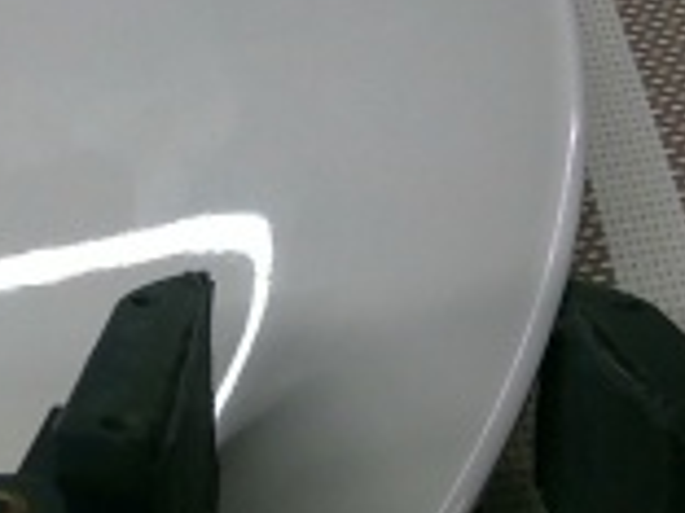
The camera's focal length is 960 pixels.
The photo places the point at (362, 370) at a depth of nine centimetres.
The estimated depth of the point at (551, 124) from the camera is nine centimetres.
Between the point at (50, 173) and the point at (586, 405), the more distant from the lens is the point at (50, 173).
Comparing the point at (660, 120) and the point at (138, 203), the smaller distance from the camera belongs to the point at (138, 203).
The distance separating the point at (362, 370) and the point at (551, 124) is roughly three centimetres.
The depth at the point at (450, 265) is nine centimetres.
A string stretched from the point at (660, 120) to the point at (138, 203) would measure eight centimetres.
